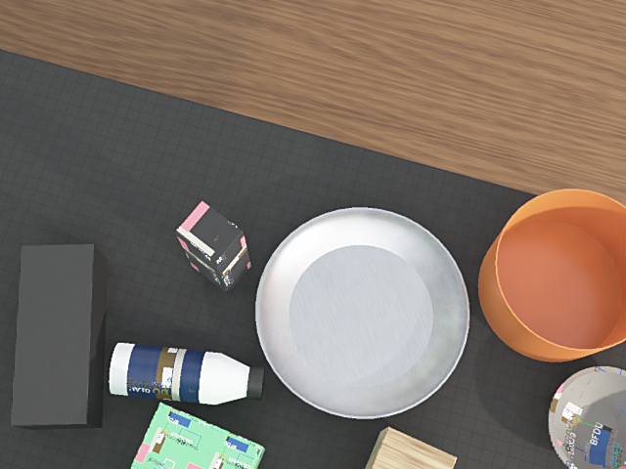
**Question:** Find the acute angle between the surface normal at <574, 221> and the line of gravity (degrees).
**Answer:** 87

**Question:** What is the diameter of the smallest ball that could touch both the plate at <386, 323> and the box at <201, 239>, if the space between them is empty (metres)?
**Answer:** 0.016

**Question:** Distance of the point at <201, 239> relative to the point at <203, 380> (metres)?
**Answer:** 0.131

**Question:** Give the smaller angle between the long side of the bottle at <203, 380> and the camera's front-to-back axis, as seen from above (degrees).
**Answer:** 87

